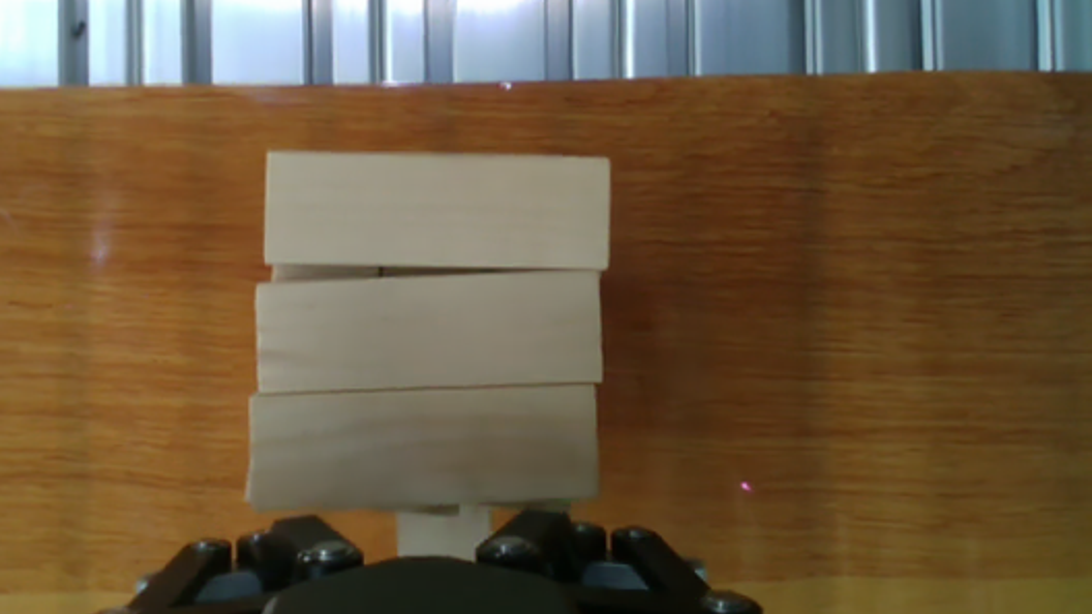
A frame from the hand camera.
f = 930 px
Operator: Measure the width of the narrow pale block near (362, 209) from the image.
Robot: 2.4 centimeters.
Operator: Actual length of the narrow pale block near (362, 209), please.
a: 3.5 centimeters b: 7.4 centimeters
Robot: b
